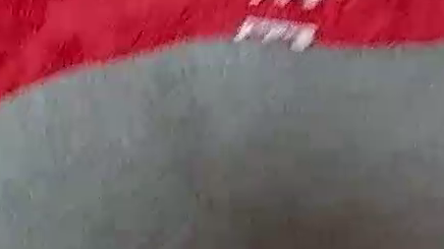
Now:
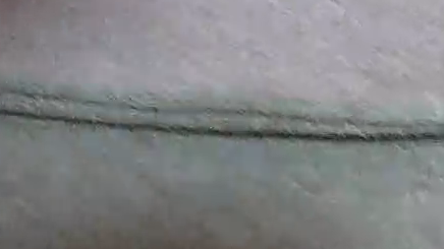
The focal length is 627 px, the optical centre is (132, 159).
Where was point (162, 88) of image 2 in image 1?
out of view
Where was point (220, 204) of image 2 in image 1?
out of view
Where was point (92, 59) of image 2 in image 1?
out of view
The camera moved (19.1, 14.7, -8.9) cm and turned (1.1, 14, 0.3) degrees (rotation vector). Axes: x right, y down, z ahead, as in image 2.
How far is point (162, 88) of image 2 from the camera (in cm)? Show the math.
In image 1: out of view, so can't triangulate
Depth by eye ~ 15.3 cm
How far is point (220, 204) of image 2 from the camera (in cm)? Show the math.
In image 1: out of view, so can't triangulate
Depth by eye ~ 13.9 cm
